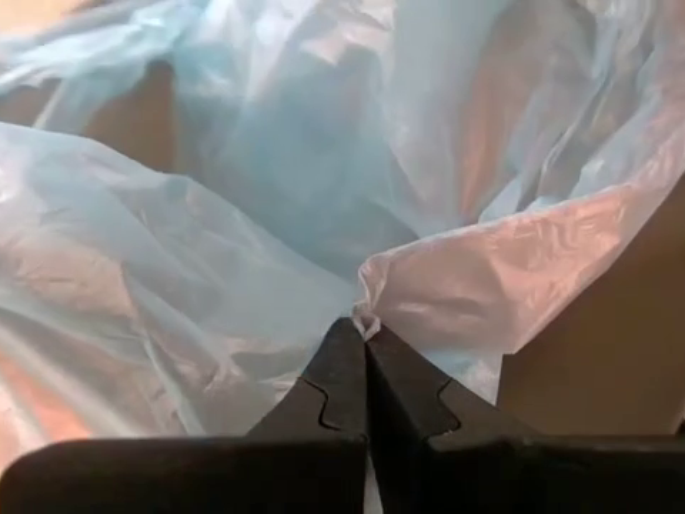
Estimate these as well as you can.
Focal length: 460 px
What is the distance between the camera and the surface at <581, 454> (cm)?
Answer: It's 3.6 cm away.
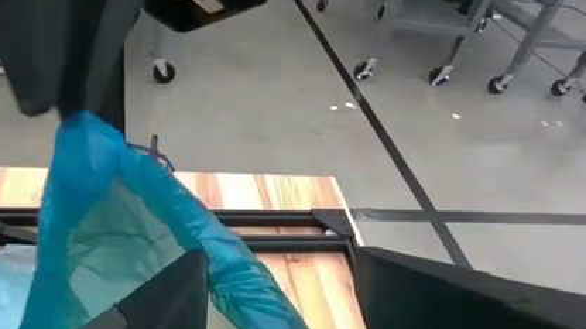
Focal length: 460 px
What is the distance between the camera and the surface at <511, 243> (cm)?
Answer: It's 214.3 cm away.
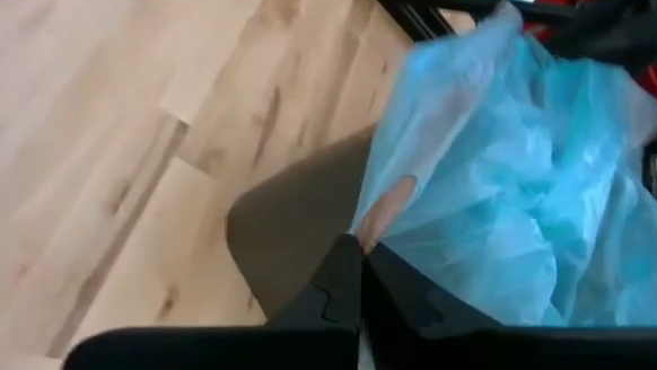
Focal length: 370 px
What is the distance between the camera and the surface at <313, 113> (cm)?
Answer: It's 41.7 cm away.
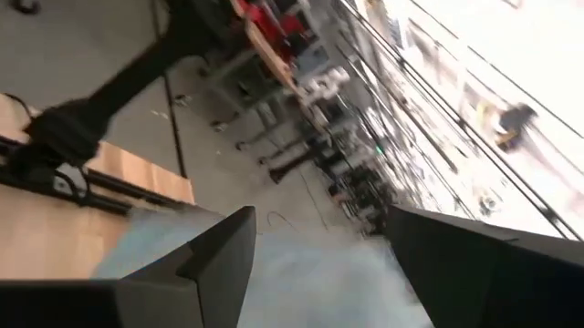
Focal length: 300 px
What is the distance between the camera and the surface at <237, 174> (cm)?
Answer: It's 326.7 cm away.
